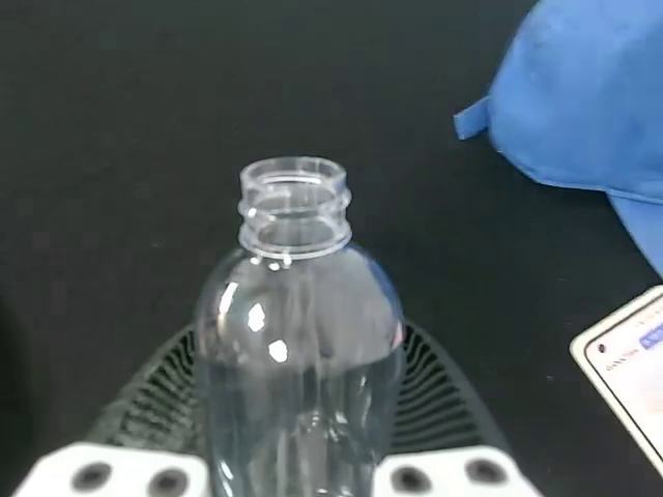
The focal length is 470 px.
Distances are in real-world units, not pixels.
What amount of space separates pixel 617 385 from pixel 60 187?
0.332 m

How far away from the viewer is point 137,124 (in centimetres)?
29.8

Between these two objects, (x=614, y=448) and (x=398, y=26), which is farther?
(x=398, y=26)

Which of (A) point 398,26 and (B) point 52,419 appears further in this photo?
(A) point 398,26

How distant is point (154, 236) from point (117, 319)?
0.165 feet

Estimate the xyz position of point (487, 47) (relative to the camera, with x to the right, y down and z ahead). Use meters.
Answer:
(0.100, -0.137, 0.318)

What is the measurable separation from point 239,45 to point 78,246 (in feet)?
0.553

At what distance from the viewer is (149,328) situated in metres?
0.253

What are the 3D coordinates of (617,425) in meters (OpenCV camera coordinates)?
(0.142, 0.090, 0.239)

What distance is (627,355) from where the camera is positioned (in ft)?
0.818

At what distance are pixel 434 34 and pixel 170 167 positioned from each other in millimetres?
198

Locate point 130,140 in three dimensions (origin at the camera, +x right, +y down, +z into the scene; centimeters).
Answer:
(-13.1, -6.8, 29.4)

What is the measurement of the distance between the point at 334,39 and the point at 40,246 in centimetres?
22.5

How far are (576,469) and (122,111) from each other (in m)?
0.330

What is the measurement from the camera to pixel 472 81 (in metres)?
0.309

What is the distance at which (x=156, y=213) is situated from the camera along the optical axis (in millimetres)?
277

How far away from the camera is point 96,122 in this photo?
0.977 feet

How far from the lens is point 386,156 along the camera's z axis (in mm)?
293

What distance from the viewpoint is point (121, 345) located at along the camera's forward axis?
250mm

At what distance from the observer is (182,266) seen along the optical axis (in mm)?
266
